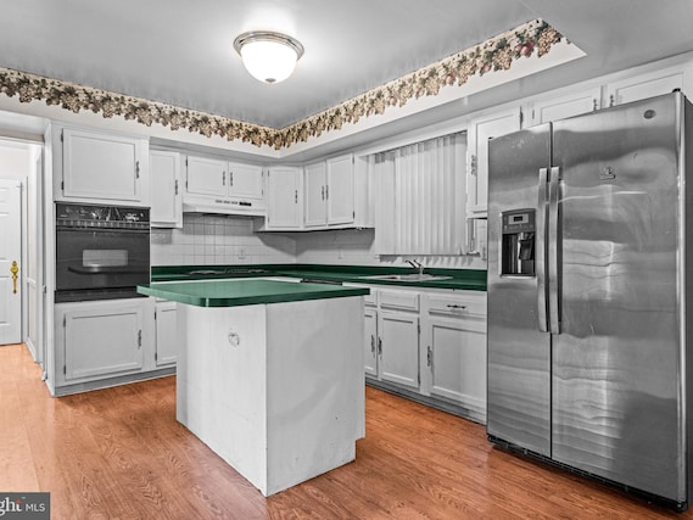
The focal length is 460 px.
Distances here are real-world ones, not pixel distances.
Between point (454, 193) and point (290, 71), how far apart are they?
5.45ft

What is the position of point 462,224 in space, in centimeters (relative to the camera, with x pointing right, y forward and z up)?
(96, 377, 29)

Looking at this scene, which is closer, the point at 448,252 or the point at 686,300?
the point at 686,300

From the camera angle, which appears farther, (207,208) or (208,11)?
(207,208)

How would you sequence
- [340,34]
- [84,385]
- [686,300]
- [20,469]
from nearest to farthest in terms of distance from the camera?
[686,300] → [20,469] → [340,34] → [84,385]

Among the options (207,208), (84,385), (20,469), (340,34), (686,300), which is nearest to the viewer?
(686,300)

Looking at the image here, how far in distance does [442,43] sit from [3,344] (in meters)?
6.00

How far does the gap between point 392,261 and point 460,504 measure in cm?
269

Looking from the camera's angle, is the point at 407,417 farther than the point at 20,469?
Yes

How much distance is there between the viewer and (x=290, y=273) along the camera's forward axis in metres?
4.90

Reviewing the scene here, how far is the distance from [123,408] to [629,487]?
3208 mm

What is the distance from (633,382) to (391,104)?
2656 millimetres

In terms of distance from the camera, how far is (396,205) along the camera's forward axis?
4327 millimetres

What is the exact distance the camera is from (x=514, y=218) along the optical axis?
245cm

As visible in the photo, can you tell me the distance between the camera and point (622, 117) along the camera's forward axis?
2.04 meters

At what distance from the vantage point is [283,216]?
5.23 m

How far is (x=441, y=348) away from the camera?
324 cm

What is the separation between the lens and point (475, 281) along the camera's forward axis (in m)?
3.32

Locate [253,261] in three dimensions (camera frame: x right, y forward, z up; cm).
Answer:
(-112, 555, -1)

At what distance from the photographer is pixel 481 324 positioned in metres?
2.98

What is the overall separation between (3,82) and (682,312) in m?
4.56

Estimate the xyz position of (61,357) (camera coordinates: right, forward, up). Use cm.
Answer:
(-227, 369, -78)

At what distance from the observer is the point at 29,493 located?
2.18 meters
